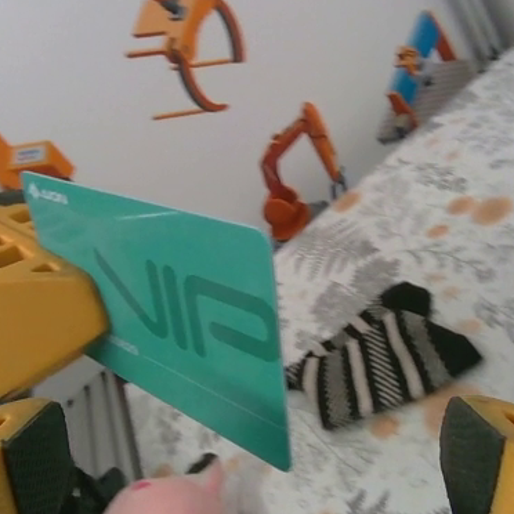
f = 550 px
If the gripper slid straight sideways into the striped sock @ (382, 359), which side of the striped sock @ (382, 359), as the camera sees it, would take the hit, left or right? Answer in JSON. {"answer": "left"}
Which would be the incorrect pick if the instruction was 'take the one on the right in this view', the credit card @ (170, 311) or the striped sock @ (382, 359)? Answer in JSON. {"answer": "the credit card"}
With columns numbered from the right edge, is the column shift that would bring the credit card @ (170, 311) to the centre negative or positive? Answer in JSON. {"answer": "negative"}
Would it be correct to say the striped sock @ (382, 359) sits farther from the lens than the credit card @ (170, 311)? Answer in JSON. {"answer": "yes"}
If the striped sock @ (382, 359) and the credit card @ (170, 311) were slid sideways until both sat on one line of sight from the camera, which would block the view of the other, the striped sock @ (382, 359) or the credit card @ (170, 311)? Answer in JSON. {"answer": "the credit card"}
